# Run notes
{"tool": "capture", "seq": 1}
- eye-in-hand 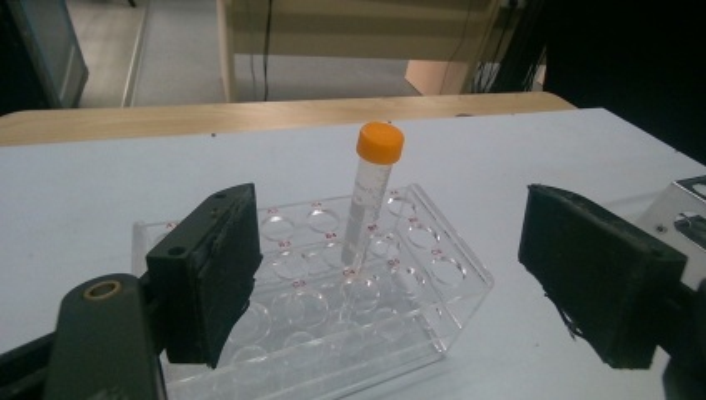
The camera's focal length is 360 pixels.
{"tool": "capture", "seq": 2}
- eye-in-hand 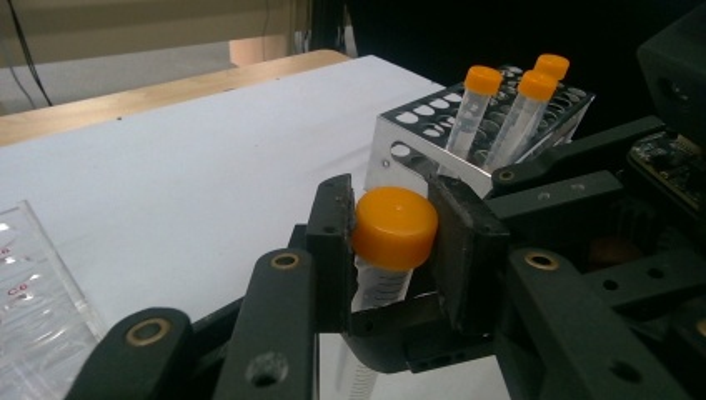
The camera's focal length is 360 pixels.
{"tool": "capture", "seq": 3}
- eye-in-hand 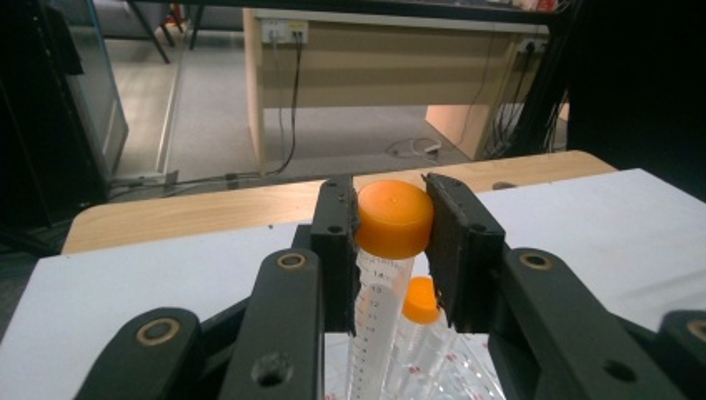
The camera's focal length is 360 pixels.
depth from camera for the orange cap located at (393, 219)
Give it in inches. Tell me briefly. Somewhere near 4 in.
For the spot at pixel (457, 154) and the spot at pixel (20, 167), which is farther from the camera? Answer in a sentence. The spot at pixel (457, 154) is the farther one.
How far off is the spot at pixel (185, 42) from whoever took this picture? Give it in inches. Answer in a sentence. The depth is 136 in.
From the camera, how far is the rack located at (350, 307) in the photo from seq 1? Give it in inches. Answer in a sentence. It's 6 in away.
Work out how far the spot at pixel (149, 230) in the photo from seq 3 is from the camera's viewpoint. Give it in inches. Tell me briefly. 15 in.
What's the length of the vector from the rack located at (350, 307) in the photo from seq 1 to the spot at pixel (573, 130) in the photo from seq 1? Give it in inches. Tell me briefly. 19 in or so.
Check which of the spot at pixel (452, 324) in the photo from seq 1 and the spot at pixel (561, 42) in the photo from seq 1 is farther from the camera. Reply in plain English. The spot at pixel (561, 42) in the photo from seq 1, by depth.
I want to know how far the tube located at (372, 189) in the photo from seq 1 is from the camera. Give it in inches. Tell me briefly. Around 7 in.
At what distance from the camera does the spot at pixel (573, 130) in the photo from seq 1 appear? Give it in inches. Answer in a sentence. The depth is 20 in.
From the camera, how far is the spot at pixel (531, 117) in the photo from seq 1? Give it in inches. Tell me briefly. 20 in or so.
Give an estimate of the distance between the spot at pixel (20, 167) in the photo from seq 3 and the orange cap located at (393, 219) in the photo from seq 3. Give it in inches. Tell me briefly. Best guess: 52 in.
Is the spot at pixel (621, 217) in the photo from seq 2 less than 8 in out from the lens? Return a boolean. true
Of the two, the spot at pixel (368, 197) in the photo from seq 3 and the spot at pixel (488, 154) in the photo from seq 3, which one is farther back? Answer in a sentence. The spot at pixel (488, 154) in the photo from seq 3 is more distant.
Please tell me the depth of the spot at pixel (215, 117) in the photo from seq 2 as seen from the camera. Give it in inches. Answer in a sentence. I'd estimate 15 in.
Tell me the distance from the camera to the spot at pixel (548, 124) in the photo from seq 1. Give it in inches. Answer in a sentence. It's about 20 in away.
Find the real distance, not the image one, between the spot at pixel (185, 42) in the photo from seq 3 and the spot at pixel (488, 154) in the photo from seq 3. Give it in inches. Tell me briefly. Roughly 120 in in a straight line.
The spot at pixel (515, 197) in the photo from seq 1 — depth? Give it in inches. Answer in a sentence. It's 14 in away.
